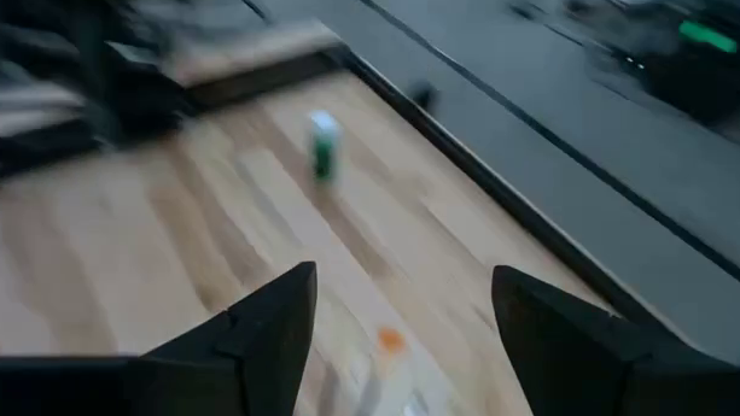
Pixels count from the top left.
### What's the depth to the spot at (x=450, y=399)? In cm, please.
39.6 cm from the camera.

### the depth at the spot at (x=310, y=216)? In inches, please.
Estimated at 20.5 in.

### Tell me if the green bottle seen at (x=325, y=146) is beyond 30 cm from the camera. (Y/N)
Y

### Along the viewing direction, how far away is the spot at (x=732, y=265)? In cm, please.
The spot at (x=732, y=265) sits about 171.4 cm away.

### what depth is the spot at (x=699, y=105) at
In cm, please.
The camera is 240.3 cm from the spot at (x=699, y=105).

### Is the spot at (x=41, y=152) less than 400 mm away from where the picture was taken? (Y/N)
N

